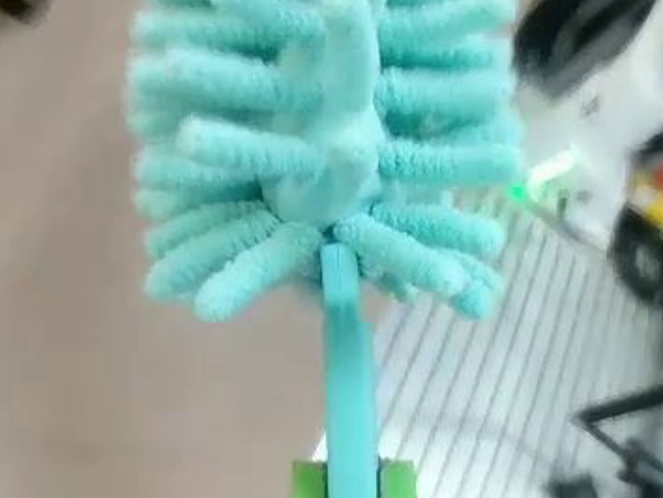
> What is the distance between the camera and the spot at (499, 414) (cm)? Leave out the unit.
78.3
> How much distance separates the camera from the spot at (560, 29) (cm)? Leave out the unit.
235.3
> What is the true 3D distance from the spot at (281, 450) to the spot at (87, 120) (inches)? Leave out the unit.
12.3
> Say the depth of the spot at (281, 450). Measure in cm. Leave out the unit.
50.3
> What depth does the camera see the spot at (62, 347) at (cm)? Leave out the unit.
46.0
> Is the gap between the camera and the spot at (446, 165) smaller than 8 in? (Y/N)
Y.
